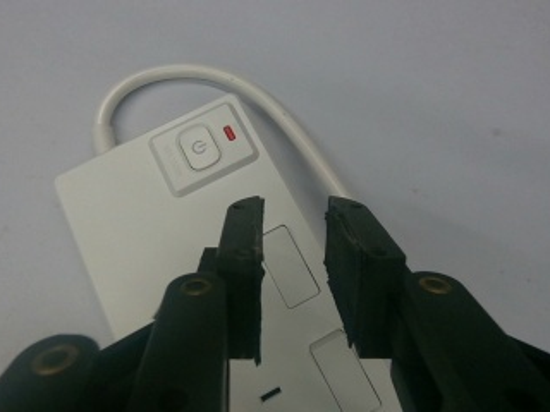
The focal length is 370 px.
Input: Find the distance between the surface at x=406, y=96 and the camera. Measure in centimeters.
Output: 18.4 cm
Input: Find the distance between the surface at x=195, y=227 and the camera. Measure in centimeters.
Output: 14.5 cm
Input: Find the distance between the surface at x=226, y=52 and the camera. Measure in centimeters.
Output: 19.0 cm
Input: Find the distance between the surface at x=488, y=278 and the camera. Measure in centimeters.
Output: 16.5 cm
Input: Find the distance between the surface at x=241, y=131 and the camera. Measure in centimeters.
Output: 15.2 cm
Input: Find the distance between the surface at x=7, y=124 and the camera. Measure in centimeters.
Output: 18.2 cm
